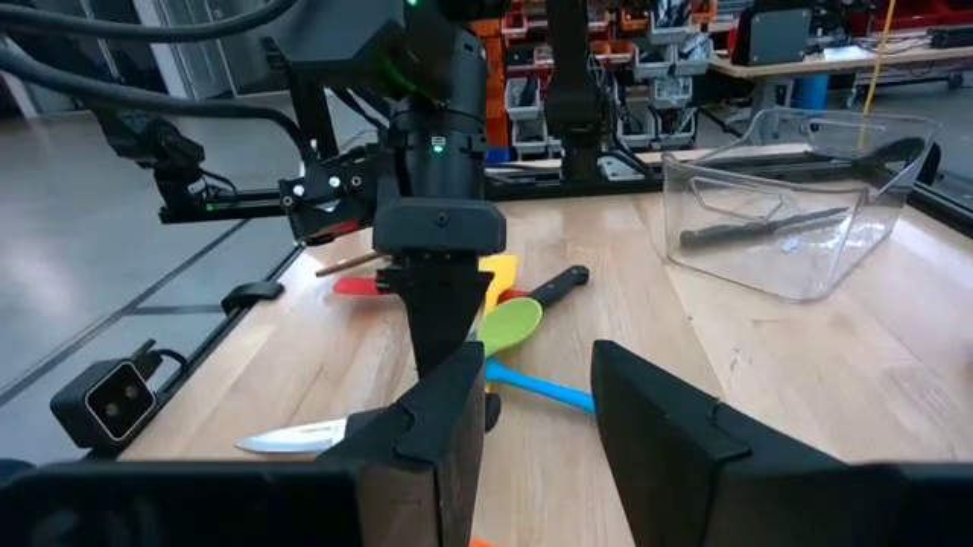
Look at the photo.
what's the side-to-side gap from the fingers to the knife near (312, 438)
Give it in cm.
About 12.8 cm to the left, I think.
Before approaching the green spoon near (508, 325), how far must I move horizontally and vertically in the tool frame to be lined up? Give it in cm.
Go 0.3 cm to the right and 11.5 cm down.
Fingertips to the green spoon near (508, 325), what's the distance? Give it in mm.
Estimated at 274 mm.
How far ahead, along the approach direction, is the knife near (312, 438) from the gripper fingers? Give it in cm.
16.7 cm forward.
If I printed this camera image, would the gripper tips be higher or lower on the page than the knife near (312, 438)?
The gripper tips are higher in the camera image.
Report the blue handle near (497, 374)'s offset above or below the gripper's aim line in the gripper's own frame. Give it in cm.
Move 13.5 cm down.
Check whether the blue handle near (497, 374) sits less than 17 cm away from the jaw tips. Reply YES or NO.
NO
